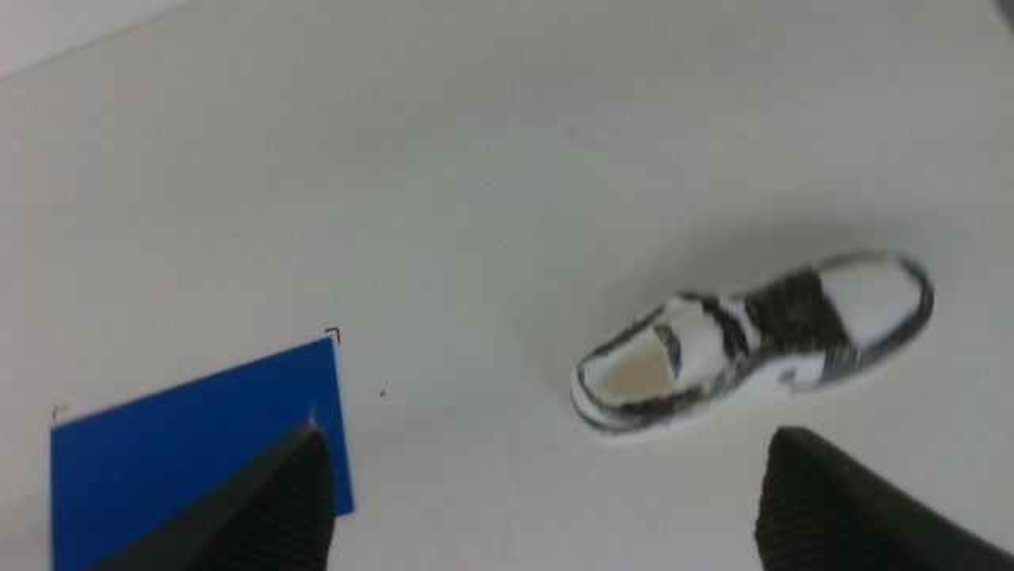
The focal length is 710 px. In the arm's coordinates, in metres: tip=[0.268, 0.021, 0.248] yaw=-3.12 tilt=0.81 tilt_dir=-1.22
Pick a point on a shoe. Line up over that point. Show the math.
Shoe: pixel (745, 343)
Spot straight below the gripper: (694, 556)
Offset right in the picture ≈ 0.035 m
Offset up in the picture ≈ 0.075 m
Picture right, in the arm's axes = (cos(yaw), sin(yaw)) = (cos(-3.12), sin(-3.12)) = (-1.000, -0.022)
Picture up, in the arm's axes = (-sin(yaw), cos(yaw)) = (0.022, -1.000)
Move = offset right × picture right + offset up × picture up = 0.035 × (-1.000, -0.022) + 0.075 × (0.022, -1.000) = (-0.033, -0.076) m
Target = tip + move = (0.268, 0.021) + (-0.033, -0.076) = (0.235, -0.055) m
Length of the move = √((-0.033)² + (-0.076)²) = 0.083 m
Lined up already (within 0.02 m)? 0.083 ≥ 0.02, so no
